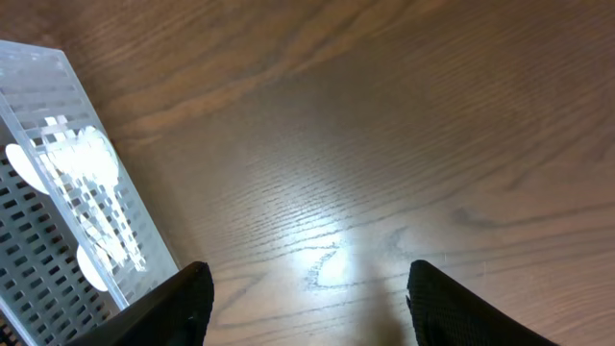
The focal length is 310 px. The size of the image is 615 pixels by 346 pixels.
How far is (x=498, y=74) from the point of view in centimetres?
26.1

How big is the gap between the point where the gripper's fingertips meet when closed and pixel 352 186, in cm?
21.6

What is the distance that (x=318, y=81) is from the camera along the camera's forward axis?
0.277 metres

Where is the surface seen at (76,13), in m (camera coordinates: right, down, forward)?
(-0.206, -0.142, 0.279)

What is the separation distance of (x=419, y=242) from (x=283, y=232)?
0.458ft

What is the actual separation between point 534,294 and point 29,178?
1.761 ft

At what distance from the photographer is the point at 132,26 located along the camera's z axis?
278mm

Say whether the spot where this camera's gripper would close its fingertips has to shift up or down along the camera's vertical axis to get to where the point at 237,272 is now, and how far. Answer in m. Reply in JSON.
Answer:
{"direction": "down", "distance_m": 0.079}

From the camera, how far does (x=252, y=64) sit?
0.913ft

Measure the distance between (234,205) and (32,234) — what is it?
21.2cm

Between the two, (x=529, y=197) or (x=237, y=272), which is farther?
(x=237, y=272)

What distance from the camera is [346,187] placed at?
1.005 feet

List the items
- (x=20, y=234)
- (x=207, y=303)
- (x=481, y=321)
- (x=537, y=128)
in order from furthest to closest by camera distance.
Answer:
(x=20, y=234), (x=537, y=128), (x=207, y=303), (x=481, y=321)

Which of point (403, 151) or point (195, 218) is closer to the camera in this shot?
point (403, 151)

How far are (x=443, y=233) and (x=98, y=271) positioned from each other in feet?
1.031

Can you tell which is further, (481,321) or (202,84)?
(202,84)

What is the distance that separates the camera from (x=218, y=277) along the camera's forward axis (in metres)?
0.355

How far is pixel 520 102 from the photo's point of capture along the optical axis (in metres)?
0.266

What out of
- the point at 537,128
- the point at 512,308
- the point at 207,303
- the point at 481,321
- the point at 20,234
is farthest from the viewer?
the point at 512,308

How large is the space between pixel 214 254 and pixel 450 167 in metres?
0.260

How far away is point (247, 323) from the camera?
0.372m

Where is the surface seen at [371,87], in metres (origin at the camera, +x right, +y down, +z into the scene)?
(0.059, -0.074, 0.275)

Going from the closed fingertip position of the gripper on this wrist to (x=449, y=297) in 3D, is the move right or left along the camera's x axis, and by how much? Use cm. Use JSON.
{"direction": "right", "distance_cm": 3.3}

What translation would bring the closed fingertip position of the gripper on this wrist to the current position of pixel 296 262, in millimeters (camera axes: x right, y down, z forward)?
(-9, 65, 244)

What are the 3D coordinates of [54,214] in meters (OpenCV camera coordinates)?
(-0.278, 0.048, 0.343)

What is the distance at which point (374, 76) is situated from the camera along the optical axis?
0.271 metres

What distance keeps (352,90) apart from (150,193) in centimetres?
23.2
